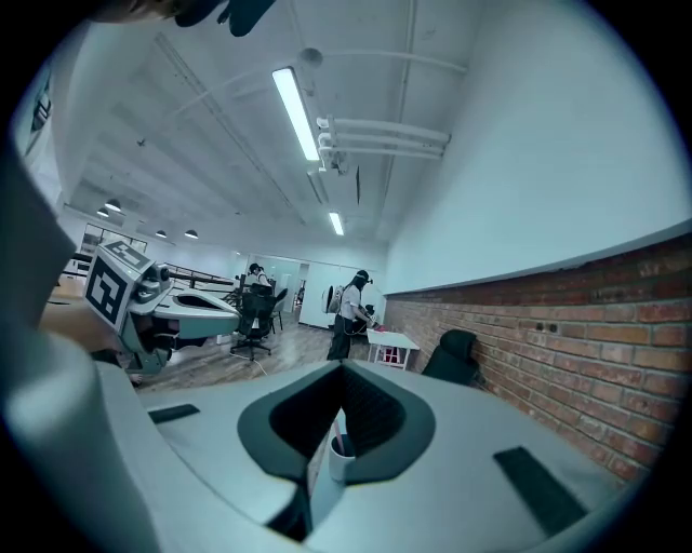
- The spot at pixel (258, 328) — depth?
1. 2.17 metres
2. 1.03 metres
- 1. 2.17 metres
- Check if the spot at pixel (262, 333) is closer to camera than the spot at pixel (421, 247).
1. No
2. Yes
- 1. No
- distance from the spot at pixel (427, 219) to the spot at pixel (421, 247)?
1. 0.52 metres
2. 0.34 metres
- 2. 0.34 metres
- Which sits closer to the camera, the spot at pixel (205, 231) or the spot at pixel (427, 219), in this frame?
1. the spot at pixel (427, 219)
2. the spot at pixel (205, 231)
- 1. the spot at pixel (427, 219)
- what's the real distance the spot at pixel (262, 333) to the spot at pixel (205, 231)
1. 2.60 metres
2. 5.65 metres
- 2. 5.65 metres
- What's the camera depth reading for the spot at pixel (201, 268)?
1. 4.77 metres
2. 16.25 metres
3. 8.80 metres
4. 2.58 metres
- 1. 4.77 metres
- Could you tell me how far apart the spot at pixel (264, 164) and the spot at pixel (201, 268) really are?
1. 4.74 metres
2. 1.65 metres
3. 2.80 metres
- 1. 4.74 metres
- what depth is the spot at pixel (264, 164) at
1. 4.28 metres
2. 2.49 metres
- 2. 2.49 metres
